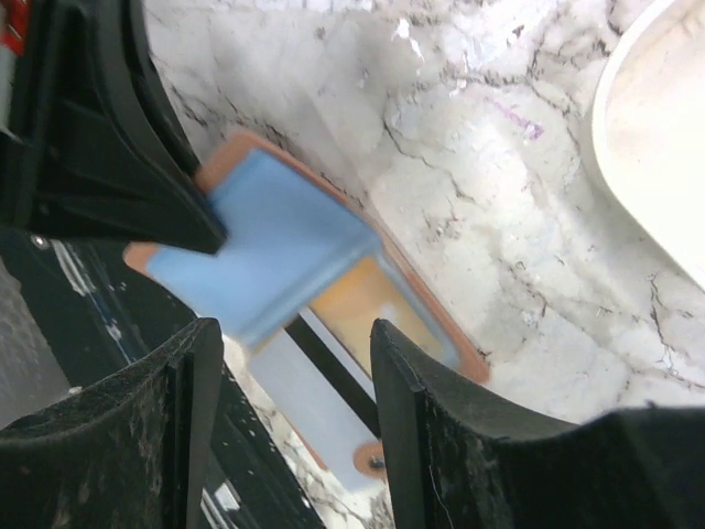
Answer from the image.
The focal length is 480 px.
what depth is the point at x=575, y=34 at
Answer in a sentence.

Looking through the camera, the point at x=575, y=34 is about 186 millimetres away.

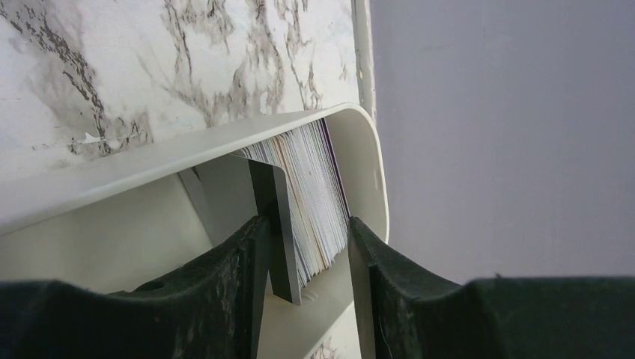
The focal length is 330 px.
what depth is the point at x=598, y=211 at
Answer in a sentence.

Looking through the camera, the point at x=598, y=211 is about 253 millimetres away.

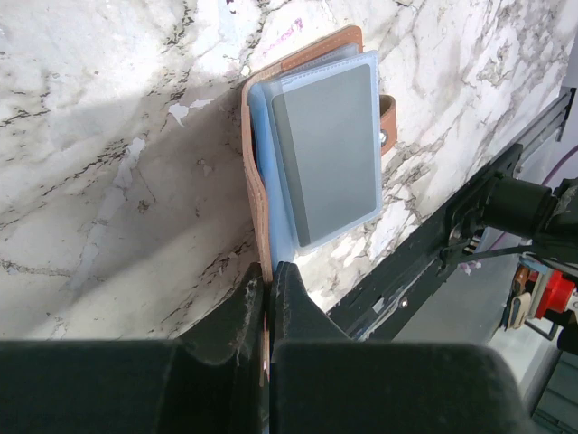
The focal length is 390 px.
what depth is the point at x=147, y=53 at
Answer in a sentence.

Looking through the camera, the point at x=147, y=53 is about 133 millimetres away.

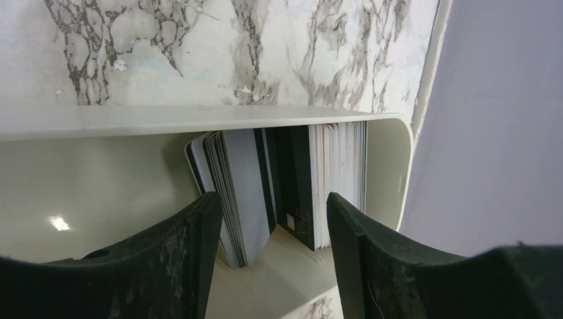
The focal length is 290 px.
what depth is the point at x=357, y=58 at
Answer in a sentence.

Looking through the camera, the point at x=357, y=58 is about 257 millimetres away.

